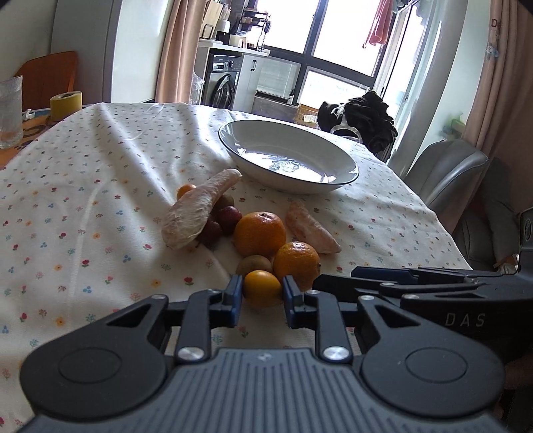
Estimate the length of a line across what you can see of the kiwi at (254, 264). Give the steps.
Real size ≈ 2.5 cm
Edges: (236, 267), (270, 263)
Size in pixels = sqrt((270 - 236)^2 + (267 - 263)^2) = 34 px
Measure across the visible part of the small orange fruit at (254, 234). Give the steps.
Real size ≈ 4.3 cm
Edges: (233, 234), (285, 234)
Size in pixels = 285 - 233 = 52 px
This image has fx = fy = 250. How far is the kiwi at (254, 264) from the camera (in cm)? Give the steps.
Depth = focal length * real size / size in pixels = 250 * 2.5 / 34 = 18.4 cm
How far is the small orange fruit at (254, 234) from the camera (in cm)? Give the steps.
Depth = focal length * real size / size in pixels = 250 * 4.3 / 52 = 20.7 cm
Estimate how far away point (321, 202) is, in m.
0.31
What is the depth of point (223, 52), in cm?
149.2
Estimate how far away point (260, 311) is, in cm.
16.9
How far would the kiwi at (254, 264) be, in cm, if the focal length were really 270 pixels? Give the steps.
Depth = focal length * real size / size in pixels = 270 * 2.5 / 34 = 19.9 cm
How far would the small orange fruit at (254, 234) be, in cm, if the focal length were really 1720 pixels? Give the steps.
Depth = focal length * real size / size in pixels = 1720 * 4.3 / 52 = 142.2 cm
